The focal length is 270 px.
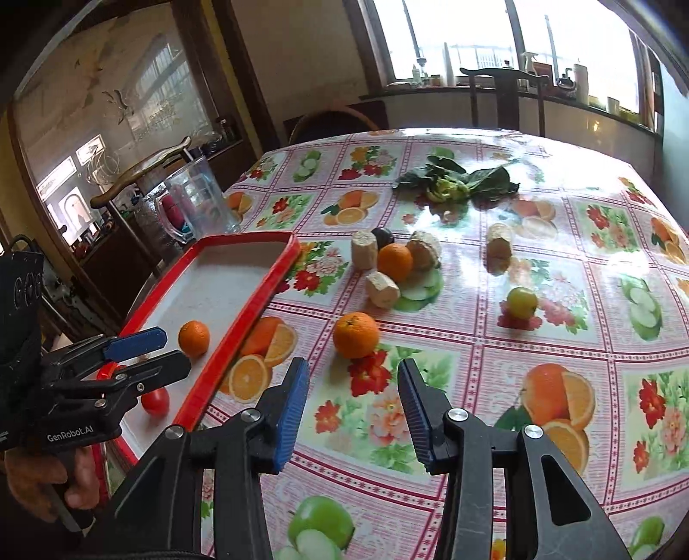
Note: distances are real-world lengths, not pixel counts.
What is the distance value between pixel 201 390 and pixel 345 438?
123mm

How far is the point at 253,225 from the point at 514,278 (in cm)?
39.2

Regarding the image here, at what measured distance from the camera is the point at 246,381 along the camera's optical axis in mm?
208

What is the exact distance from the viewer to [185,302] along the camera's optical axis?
31.3 centimetres

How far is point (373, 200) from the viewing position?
1.189ft

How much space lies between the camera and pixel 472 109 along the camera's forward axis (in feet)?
3.248

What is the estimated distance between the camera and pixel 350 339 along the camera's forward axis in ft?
0.611

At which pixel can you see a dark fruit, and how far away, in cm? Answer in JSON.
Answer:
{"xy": [382, 237], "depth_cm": 26.3}

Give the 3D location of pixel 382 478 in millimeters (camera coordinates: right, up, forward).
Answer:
(19, -112, 134)

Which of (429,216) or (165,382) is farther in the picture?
(429,216)

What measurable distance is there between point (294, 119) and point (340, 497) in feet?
6.722

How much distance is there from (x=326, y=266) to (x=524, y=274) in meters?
0.206

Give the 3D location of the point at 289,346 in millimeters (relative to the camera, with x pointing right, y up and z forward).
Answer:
(-53, -43, 224)

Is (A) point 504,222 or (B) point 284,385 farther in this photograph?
(A) point 504,222

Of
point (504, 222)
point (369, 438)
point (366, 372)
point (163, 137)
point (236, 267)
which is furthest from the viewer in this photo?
point (163, 137)

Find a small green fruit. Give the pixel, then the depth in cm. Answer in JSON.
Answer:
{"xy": [521, 301], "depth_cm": 17.6}

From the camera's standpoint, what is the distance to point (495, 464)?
62 millimetres

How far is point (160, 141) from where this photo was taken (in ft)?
3.292

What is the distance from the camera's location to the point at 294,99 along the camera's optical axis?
1.429 m
